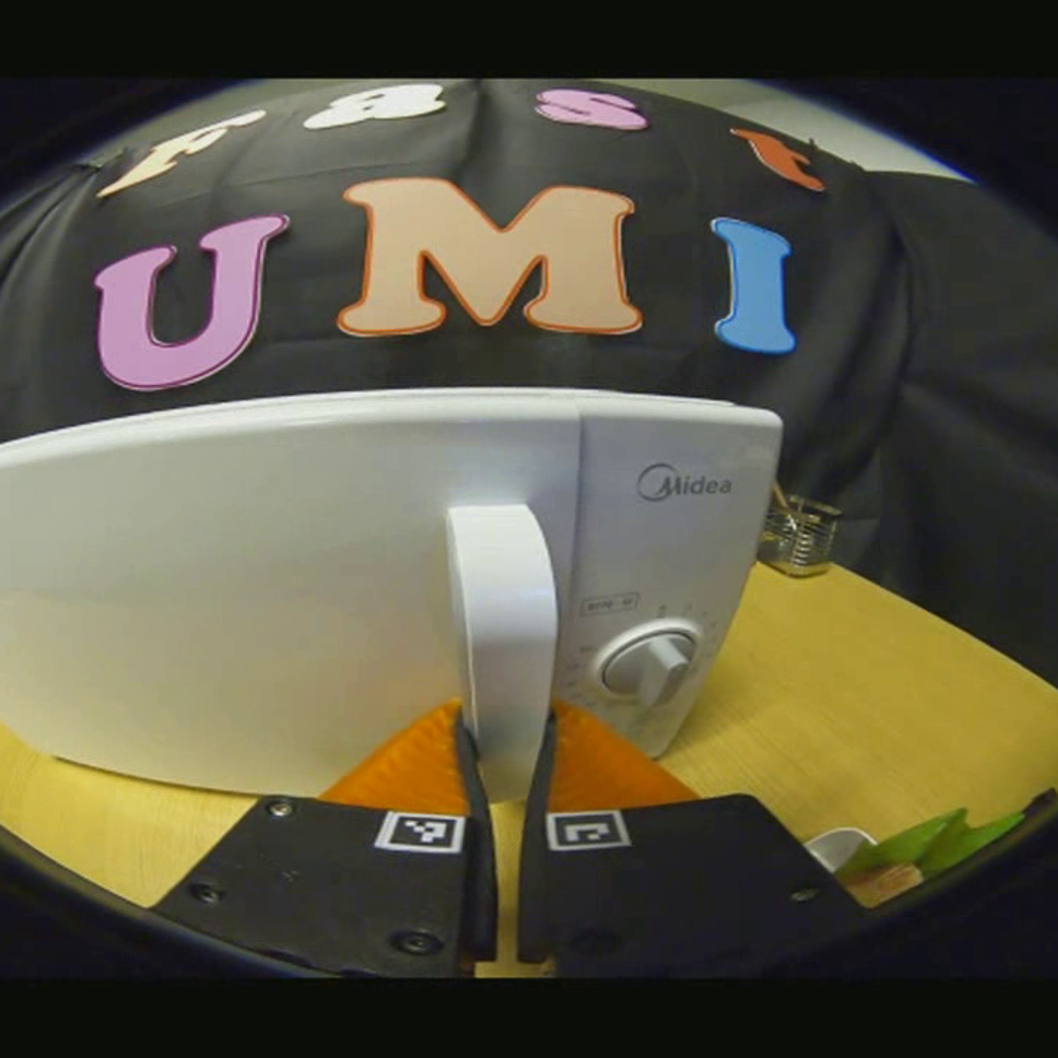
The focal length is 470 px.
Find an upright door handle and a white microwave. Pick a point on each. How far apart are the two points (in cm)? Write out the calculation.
Upright door handle: at (501, 617), depth ≈ 10.1 cm
White microwave: at (269, 588), depth ≈ 11.9 cm
Gap across the image ≈ 6.5 cm
Depth gap = 11.9 - 10.1 = 1.8 cm
Straight-line distance = √(gap across the image² + depth gap²) = √(6.5² + 1.8²) = 6.7 cm
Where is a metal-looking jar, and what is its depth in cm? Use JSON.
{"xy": [801, 532], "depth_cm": 50.5}
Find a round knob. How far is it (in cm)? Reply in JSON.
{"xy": [651, 664], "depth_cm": 15.4}
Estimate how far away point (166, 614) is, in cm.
11.8
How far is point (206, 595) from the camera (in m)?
0.12
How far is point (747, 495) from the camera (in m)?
0.14
